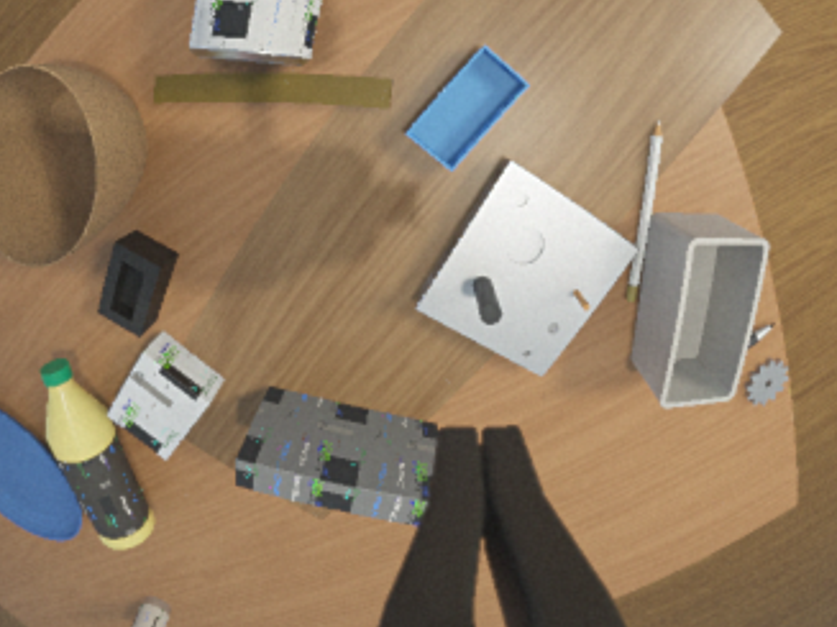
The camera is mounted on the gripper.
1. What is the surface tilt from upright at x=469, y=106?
90°
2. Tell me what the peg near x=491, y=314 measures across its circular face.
1.4 centimetres
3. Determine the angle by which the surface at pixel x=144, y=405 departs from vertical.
90°
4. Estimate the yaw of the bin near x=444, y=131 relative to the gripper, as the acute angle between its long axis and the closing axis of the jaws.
49°
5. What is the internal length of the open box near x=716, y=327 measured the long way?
12.0 centimetres
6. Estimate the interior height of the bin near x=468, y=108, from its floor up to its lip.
1.9 centimetres
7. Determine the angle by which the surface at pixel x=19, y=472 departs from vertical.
90°
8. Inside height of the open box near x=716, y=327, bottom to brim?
6.0 centimetres
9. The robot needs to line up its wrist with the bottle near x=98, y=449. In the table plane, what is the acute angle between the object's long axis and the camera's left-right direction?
88°
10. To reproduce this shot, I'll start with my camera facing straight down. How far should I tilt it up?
25°
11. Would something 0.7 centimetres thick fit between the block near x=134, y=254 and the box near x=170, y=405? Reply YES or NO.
YES
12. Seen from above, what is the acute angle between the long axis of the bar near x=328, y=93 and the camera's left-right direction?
6°
